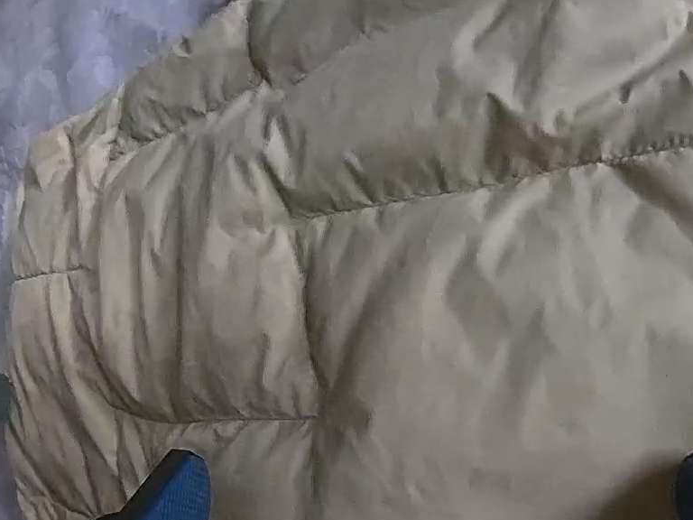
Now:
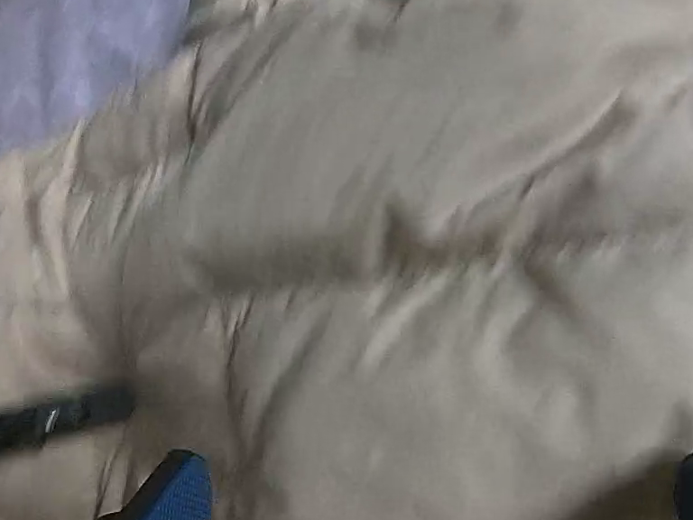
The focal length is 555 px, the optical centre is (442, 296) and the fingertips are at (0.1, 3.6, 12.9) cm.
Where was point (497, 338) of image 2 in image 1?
[615, 231]
